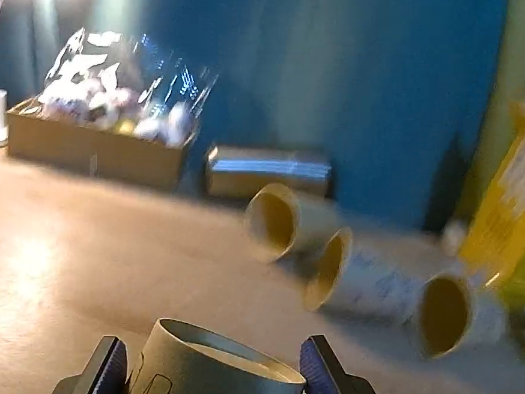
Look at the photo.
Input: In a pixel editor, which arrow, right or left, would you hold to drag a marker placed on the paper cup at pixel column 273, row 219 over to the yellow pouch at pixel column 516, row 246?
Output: Right.
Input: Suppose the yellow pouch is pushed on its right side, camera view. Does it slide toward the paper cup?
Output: Yes.
